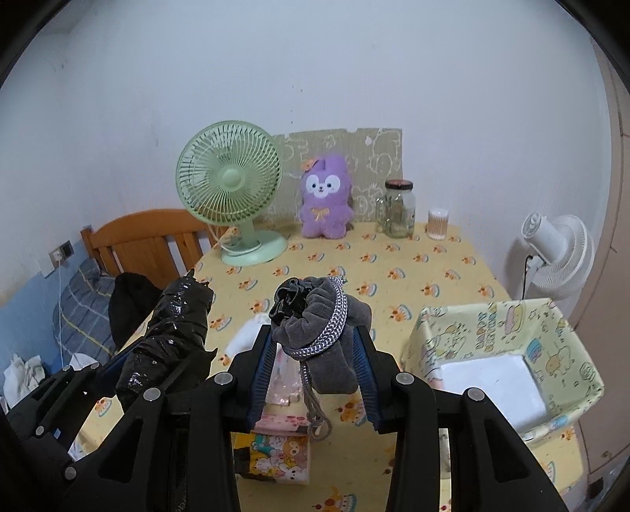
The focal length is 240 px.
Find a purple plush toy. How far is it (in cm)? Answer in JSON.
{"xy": [325, 204], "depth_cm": 58.9}
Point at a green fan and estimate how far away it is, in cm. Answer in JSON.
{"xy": [232, 189], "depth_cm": 41.8}
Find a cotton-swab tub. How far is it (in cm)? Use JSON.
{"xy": [439, 224], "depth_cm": 54.9}
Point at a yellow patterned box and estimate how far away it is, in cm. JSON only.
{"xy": [507, 354], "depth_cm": 23.0}
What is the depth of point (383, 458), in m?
0.180
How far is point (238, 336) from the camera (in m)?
0.314
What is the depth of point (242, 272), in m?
0.522
